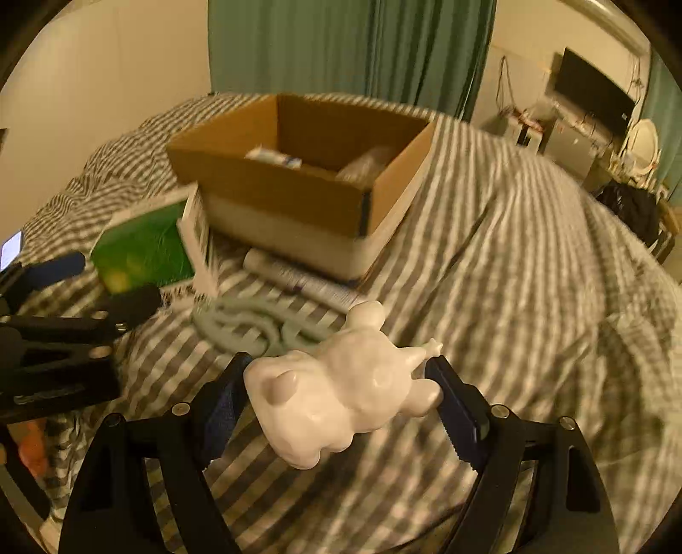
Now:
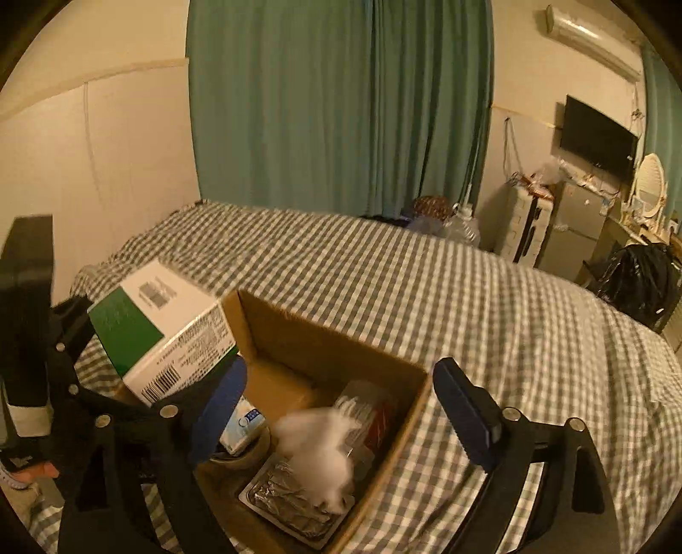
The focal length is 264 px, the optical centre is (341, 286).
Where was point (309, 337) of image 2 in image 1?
[336, 116]
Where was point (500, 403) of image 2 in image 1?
[488, 196]
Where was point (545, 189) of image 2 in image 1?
[536, 122]
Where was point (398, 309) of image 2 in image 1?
hidden
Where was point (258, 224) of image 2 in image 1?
hidden
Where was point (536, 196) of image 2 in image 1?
[526, 126]
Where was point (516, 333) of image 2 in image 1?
[496, 165]
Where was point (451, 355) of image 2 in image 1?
[443, 165]
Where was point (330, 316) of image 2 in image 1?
hidden
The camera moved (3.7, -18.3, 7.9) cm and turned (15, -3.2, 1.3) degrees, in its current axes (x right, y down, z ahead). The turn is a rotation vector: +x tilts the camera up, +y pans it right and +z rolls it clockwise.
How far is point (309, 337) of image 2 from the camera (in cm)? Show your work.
In image 1: (336, 116)
Lens distortion: too large to triangulate
Depth ≈ 24.7 cm
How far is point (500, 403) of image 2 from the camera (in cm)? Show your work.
In image 1: (488, 196)
Lens distortion: too large to triangulate
Depth ≈ 24.2 cm
